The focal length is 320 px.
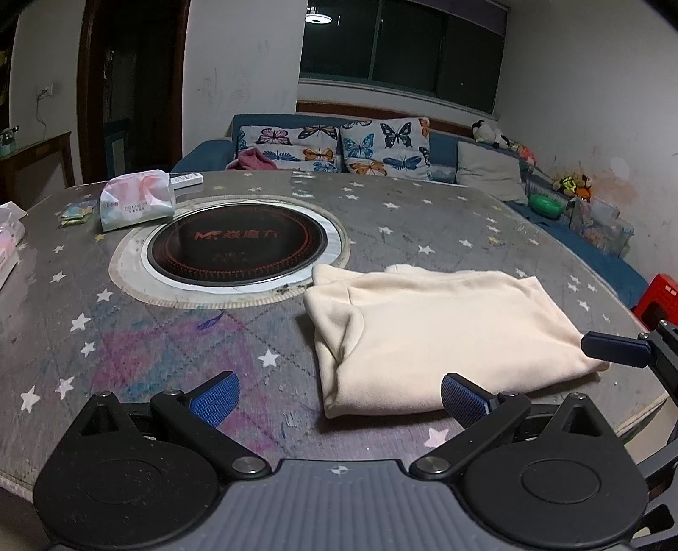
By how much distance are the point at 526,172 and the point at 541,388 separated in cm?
260.0

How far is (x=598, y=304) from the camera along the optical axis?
0.360m

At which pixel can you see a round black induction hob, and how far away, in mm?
(237, 248), 366 mm

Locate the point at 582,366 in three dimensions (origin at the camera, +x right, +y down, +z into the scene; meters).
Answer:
(0.218, 0.062, 0.217)

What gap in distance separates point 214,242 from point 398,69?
2.862 metres

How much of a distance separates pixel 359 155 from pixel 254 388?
1.876m

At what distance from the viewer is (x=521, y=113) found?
2.236 m

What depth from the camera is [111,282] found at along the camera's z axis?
27.7 cm

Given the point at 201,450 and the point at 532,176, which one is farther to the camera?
the point at 532,176

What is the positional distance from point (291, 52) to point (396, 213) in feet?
6.007

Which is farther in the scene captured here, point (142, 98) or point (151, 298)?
point (142, 98)

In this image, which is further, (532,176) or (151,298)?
(532,176)

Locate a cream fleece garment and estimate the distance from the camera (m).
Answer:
(437, 335), 0.240 m

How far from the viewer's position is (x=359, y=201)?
1.757ft

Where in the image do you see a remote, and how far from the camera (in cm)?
[187,180], 53.0 cm

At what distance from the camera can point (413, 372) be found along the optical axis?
0.199 m

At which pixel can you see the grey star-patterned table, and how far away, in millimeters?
(127, 339), 219 millimeters

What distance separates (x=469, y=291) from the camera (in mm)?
302

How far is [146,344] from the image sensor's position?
219mm

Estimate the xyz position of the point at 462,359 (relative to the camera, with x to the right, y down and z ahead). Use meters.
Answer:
(0.091, 0.046, 0.220)

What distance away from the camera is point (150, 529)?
35 mm
